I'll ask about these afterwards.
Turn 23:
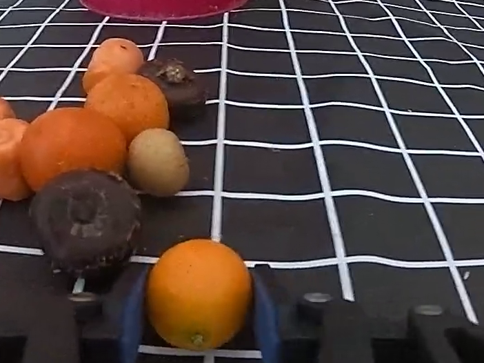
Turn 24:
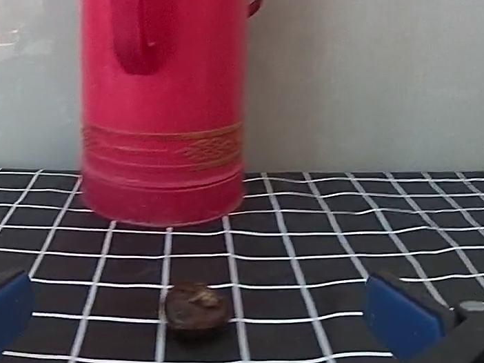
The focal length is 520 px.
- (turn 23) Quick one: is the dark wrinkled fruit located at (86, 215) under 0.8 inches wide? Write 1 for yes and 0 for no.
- 0
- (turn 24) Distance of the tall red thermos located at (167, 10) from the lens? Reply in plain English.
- Looks like 14.1 inches.
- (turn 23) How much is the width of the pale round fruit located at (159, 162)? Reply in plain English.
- About 0.9 inches across.
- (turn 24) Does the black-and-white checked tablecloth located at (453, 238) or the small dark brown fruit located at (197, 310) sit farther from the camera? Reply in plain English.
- The farther one is the black-and-white checked tablecloth.
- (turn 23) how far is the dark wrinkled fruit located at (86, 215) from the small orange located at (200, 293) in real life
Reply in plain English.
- roughly 2.3 inches
